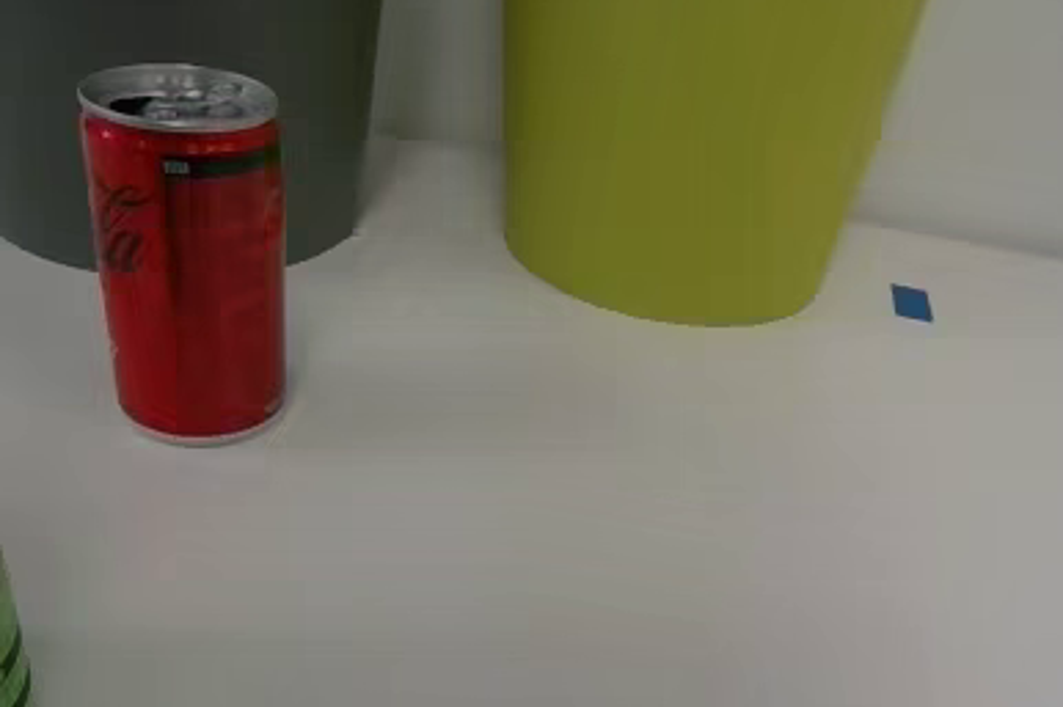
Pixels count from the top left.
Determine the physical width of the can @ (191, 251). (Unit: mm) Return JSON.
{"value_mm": 52}
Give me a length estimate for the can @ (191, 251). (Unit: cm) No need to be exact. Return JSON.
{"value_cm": 11}
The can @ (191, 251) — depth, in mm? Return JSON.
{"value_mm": 304}
